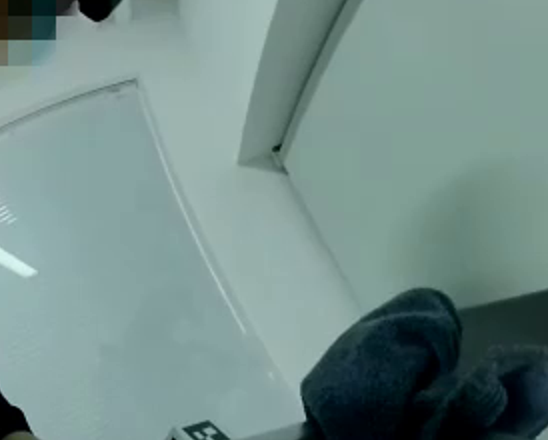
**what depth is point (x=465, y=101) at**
That's 468 mm.

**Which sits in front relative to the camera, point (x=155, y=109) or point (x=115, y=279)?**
The closer one is point (x=115, y=279).

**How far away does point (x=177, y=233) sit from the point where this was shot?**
I'd say 1167 mm.

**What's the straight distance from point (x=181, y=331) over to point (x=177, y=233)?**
It comes to 346 mm.

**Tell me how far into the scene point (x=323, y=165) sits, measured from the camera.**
It's roughly 977 mm from the lens.

